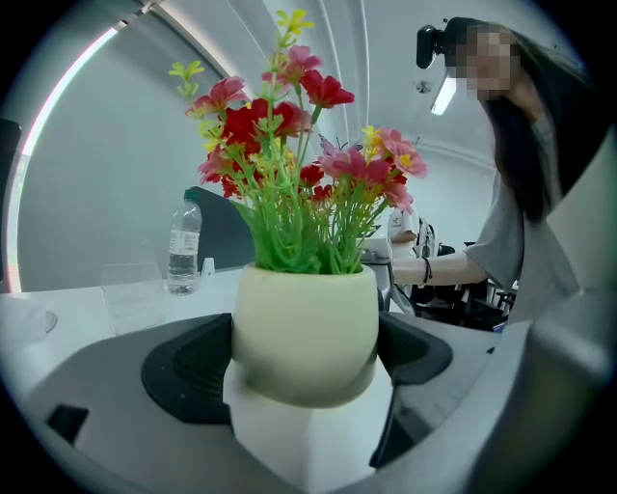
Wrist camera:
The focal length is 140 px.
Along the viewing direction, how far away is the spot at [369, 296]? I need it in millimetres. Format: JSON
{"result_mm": 67}
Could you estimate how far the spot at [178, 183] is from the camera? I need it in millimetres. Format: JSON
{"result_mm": 451}
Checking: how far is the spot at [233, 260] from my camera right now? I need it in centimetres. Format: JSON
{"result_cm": 51.2}
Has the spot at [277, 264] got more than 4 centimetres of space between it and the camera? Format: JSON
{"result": true}
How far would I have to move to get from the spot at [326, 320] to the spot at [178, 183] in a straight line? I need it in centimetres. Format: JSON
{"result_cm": 72.4}
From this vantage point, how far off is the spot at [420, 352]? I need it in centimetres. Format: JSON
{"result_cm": 4.2}
